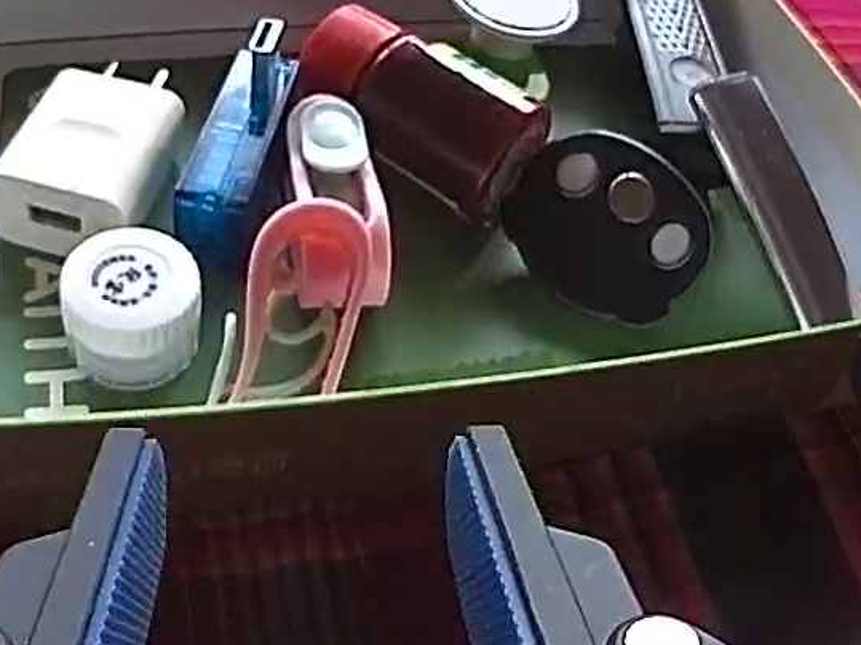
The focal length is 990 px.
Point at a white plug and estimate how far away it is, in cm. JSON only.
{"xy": [82, 165], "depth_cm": 20.4}
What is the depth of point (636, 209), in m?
0.208
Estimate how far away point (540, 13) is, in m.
0.238
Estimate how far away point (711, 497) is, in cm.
18.3
